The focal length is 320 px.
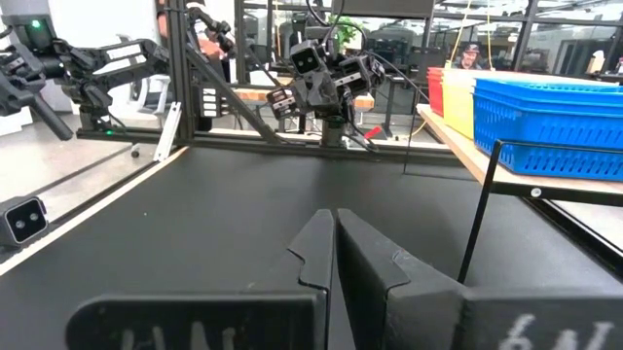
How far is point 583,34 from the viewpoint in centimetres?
356.5

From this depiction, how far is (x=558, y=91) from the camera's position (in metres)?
0.242

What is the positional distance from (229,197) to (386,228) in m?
0.257

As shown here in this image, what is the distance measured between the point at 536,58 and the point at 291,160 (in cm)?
445.6

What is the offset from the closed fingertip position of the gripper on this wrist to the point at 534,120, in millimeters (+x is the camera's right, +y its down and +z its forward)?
(164, -60, 136)

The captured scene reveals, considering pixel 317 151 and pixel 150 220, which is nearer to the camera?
pixel 150 220

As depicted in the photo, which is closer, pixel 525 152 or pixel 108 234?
pixel 525 152

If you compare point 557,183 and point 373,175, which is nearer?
point 557,183

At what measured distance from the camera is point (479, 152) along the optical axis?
326mm

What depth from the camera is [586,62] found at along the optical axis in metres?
3.585

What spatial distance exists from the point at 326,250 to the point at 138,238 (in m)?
0.404

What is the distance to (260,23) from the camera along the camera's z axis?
270.1cm

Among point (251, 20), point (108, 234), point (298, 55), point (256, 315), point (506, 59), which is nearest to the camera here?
point (256, 315)

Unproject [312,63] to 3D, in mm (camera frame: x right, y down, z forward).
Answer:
(3, -192, 557)

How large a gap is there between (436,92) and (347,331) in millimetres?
414

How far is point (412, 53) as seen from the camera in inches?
151.62

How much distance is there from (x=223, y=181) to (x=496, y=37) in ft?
14.505

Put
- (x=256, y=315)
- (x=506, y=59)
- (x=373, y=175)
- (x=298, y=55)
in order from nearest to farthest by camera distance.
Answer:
1. (x=256, y=315)
2. (x=298, y=55)
3. (x=373, y=175)
4. (x=506, y=59)

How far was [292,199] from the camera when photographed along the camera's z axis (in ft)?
1.748

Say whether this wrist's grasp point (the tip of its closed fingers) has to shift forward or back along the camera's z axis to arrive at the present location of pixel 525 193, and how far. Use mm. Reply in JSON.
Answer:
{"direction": "forward", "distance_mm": 140}

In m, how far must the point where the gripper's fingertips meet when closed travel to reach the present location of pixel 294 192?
0.456

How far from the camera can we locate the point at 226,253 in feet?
1.261

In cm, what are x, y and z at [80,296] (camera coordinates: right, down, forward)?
(-22.6, 12.1, 30.7)

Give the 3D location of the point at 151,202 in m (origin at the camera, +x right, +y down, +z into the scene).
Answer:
(-0.252, 0.047, 0.497)

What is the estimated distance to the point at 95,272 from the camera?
339 millimetres

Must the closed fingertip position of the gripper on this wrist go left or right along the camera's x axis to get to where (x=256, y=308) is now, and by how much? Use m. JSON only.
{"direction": "left", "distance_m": 0.016}

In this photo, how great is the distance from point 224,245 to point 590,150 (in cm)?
37.8
